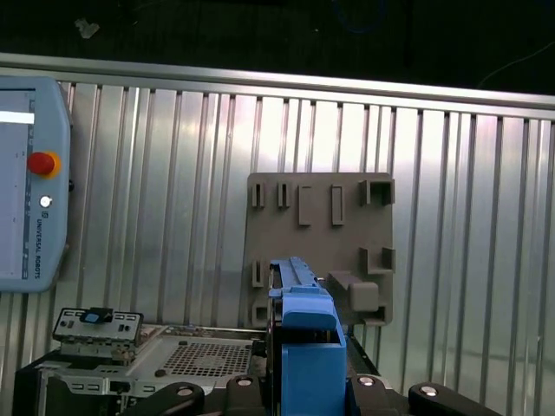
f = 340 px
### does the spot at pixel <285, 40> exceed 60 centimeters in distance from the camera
yes

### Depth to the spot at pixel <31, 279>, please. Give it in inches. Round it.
About 18 inches from the camera.

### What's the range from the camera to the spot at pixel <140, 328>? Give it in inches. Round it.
Around 15 inches.

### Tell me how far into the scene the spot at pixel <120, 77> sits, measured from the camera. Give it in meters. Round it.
0.50 meters, roughly.

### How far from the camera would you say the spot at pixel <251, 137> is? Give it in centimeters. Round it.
It's about 50 centimeters away.

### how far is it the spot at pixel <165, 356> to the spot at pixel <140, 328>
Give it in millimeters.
About 44 millimeters.

